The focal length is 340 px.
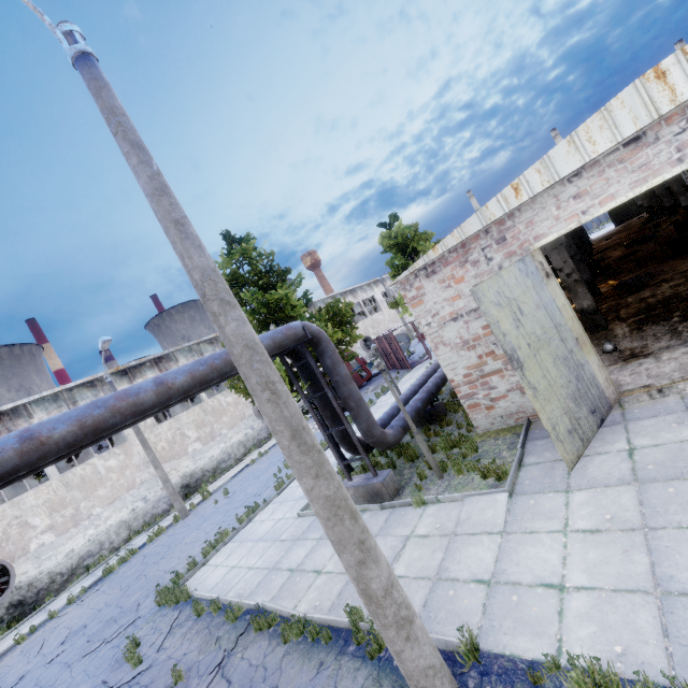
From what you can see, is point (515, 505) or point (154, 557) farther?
point (154, 557)

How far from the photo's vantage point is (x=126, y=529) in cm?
2045

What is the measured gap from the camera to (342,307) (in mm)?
12281

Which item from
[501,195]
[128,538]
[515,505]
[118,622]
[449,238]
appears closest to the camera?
[515,505]

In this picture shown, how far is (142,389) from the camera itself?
19.4 feet

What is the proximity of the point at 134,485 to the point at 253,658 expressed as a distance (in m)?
19.4

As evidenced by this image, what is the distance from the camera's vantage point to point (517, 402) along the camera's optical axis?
9.12 meters

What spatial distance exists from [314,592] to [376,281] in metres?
47.9

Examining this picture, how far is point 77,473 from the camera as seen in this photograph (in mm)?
19906

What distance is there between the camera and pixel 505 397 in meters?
9.25

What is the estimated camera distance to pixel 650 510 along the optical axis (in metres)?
4.94

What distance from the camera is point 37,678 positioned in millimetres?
10023

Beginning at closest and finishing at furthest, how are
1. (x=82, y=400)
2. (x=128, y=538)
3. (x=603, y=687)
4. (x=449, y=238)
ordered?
(x=603, y=687)
(x=449, y=238)
(x=128, y=538)
(x=82, y=400)

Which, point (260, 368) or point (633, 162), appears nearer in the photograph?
point (260, 368)

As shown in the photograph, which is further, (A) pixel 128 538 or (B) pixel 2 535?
(A) pixel 128 538

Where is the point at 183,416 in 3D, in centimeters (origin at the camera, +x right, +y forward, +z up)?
(-1176, 2517, -531)

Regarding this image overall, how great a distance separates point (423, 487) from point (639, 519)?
463 cm

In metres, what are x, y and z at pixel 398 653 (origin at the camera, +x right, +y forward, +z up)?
(0.61, 3.87, -3.48)

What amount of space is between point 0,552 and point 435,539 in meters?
22.1

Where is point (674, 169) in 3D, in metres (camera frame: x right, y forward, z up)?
(6.01, 6.25, 3.18)

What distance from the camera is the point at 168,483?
18.8m

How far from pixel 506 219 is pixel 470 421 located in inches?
230

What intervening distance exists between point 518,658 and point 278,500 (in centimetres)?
1090
